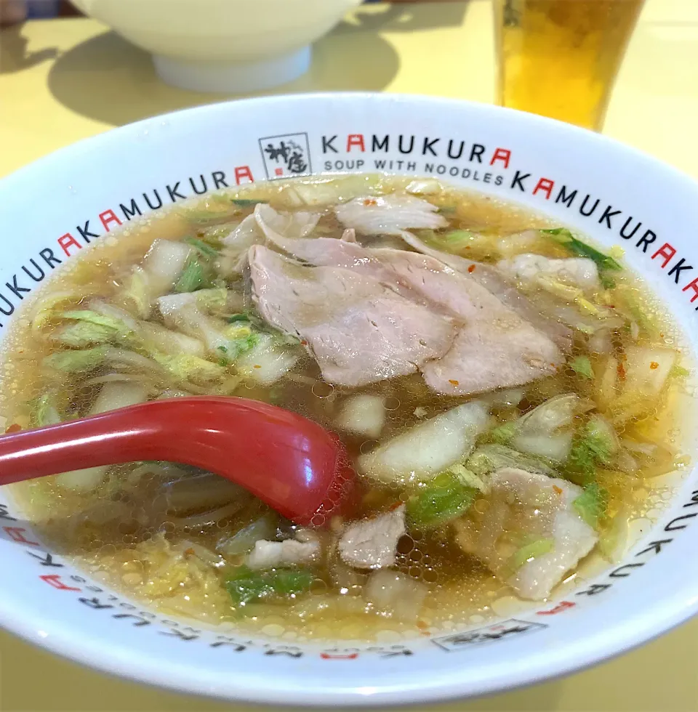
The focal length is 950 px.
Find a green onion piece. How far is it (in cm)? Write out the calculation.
Location: (267, 583)
Opposite edges: (225, 587), (314, 577)
Size in the image = √((314 − 225)² + (587 − 577)²) = 90 px
Real size ≈ 2.4 cm
Depth = focal length × real size ÷ size in the image = 950 × 2.4 ÷ 90 = 25.3 cm
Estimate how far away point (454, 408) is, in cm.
29.7
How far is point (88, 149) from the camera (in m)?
0.358
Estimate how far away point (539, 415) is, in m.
0.294
